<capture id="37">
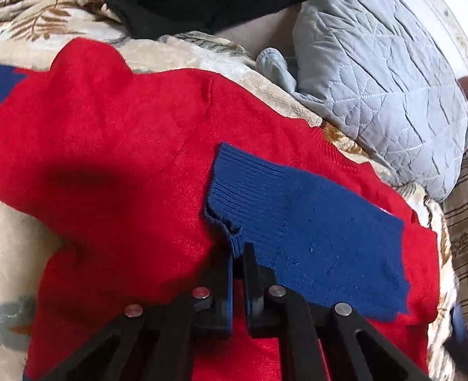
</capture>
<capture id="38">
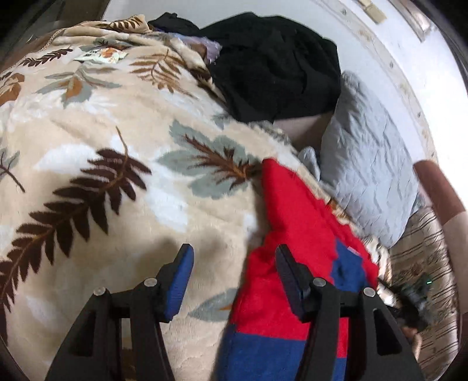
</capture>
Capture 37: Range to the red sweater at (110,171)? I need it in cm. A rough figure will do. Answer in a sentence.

The red sweater at (110,171) sits about 10 centimeters away.

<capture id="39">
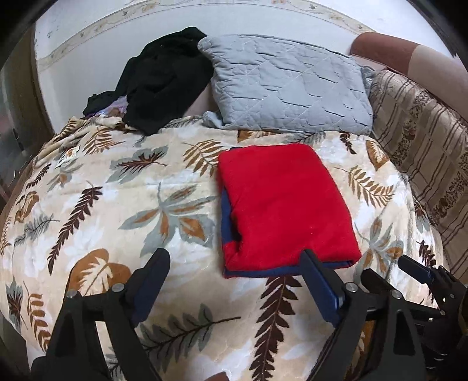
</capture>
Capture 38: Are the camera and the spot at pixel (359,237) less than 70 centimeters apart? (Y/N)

Y

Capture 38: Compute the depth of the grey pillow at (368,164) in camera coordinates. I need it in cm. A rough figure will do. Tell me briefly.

Roughly 34 centimeters.

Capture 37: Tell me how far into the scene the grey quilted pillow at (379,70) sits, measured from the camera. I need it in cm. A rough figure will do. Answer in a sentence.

The grey quilted pillow at (379,70) sits about 21 centimeters away.

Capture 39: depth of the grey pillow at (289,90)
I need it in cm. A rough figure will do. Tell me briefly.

42 centimeters.

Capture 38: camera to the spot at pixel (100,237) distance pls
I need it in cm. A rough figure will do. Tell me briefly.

Maybe 11 centimeters.

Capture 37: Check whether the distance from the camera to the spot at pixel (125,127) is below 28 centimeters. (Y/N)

Y

